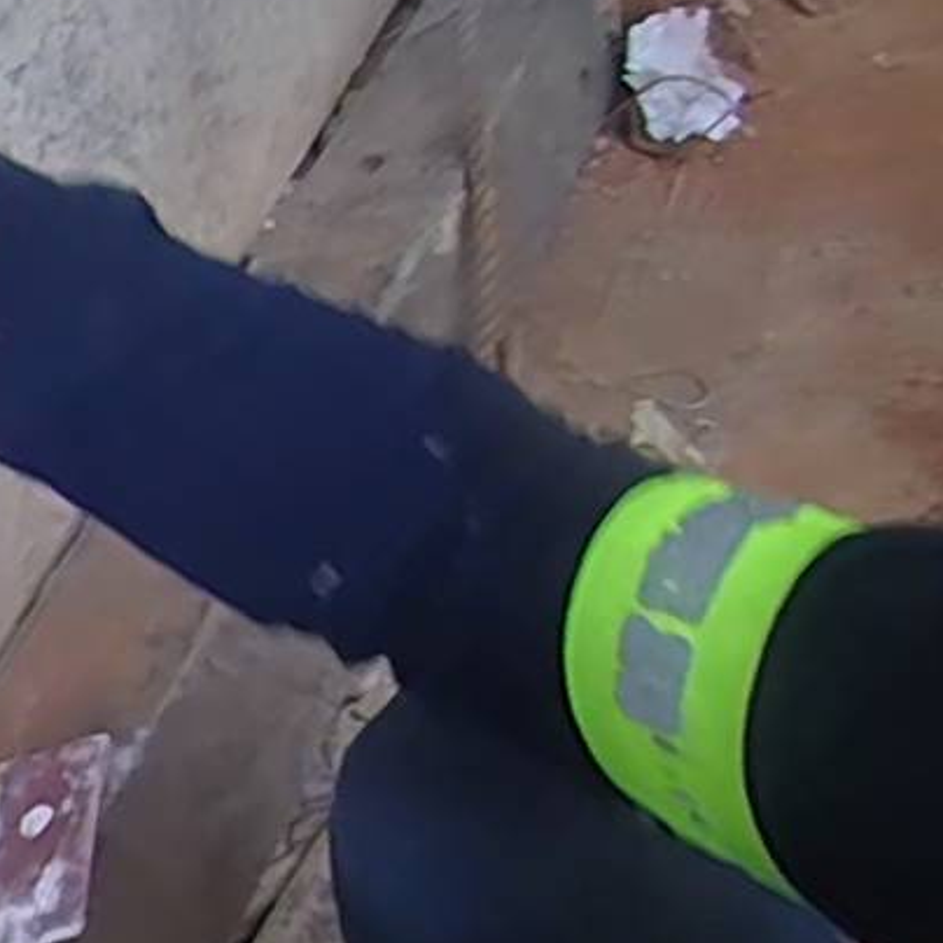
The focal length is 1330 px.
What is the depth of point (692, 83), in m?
1.303
